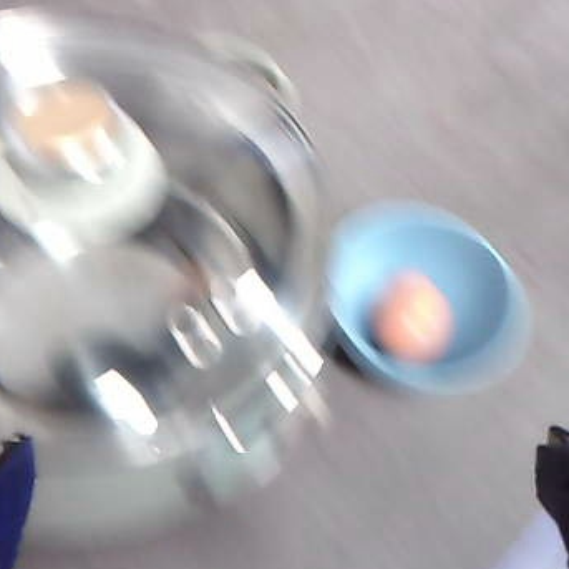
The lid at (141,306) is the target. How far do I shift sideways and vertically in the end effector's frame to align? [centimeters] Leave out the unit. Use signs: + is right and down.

(-8.5, +8.2)

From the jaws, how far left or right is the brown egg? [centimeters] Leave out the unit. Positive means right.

+7.6

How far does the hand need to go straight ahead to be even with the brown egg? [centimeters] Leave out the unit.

31.7

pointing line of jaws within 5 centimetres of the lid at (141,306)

no

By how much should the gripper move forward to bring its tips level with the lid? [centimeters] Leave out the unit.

29.1

